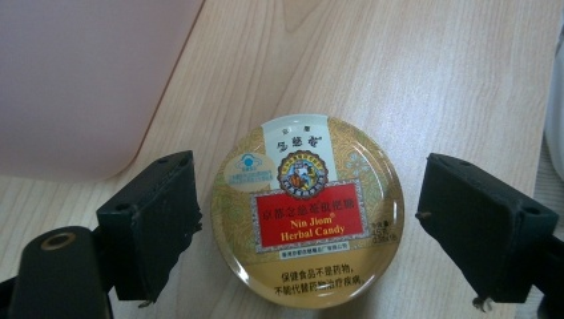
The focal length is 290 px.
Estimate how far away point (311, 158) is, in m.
0.107
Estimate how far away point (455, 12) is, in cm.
14.2
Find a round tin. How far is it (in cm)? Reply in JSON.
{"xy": [307, 197], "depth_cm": 10.5}
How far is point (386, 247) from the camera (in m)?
0.101
